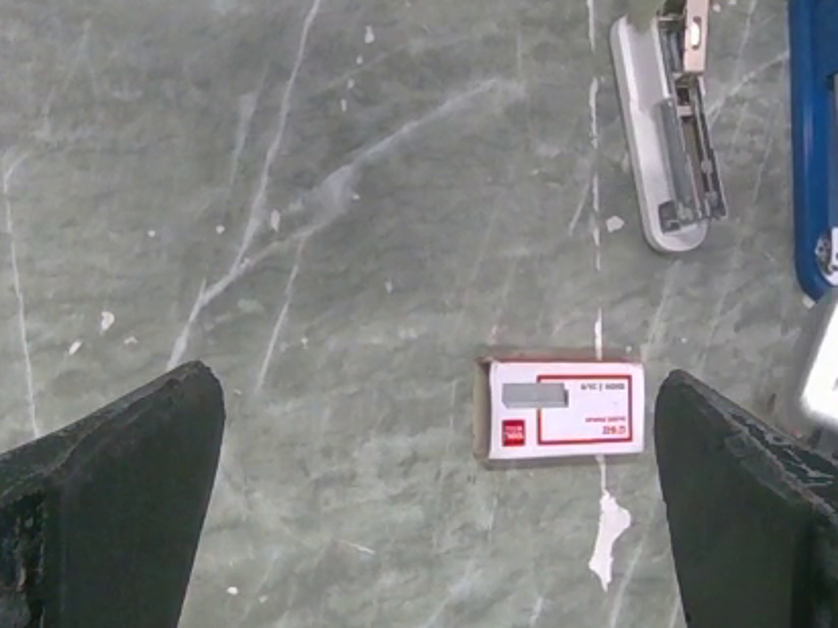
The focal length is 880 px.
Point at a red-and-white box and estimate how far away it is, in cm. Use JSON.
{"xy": [565, 402], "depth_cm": 34.4}
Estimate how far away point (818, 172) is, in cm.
41.6
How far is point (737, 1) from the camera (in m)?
0.419
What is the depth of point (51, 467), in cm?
9.4
